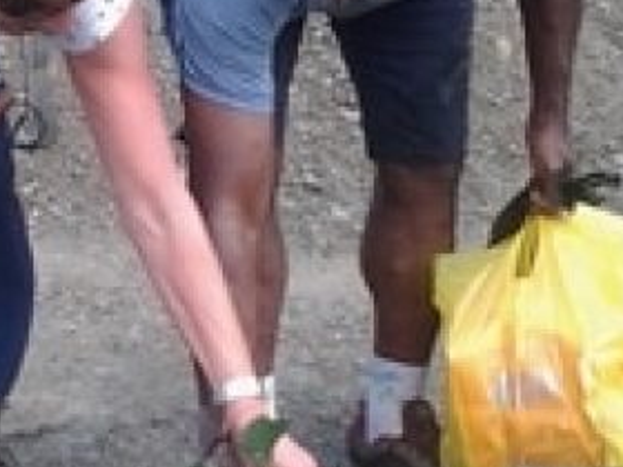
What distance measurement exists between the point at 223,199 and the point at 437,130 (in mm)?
699

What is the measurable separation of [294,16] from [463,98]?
55cm

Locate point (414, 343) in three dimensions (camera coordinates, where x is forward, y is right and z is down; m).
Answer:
(4.54, 0.18, 0.20)

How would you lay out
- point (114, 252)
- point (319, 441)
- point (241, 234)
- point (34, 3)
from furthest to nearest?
point (114, 252) > point (319, 441) > point (241, 234) > point (34, 3)

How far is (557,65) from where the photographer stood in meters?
4.30

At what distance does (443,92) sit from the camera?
4.36 metres

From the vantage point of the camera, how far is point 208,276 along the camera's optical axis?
132 inches

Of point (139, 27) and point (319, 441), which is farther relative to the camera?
point (319, 441)

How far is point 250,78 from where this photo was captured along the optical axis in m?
3.80

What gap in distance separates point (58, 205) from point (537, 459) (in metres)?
2.06

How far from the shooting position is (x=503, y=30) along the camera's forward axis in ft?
21.9

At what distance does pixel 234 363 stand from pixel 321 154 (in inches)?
113

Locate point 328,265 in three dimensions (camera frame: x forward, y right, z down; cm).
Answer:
(578, 4, 7)

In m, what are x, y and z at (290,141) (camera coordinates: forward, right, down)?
(6.18, -0.05, -0.22)

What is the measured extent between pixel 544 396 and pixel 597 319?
163mm

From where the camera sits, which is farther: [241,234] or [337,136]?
[337,136]

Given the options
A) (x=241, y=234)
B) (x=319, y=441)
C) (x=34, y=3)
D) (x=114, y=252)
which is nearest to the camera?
(x=34, y=3)

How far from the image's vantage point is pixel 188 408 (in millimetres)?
4884

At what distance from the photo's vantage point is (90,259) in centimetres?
568

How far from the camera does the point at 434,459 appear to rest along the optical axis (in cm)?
448

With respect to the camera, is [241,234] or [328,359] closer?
[241,234]

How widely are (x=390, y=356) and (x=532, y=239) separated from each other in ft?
1.41

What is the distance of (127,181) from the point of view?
134 inches
